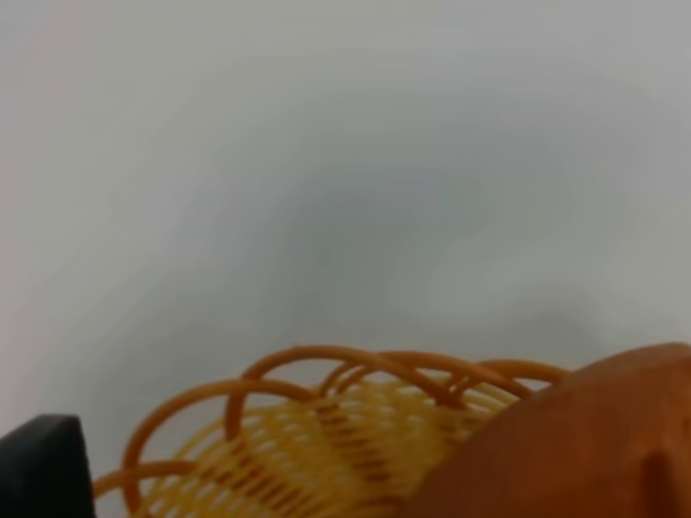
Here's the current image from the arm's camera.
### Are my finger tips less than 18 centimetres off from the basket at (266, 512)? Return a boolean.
true

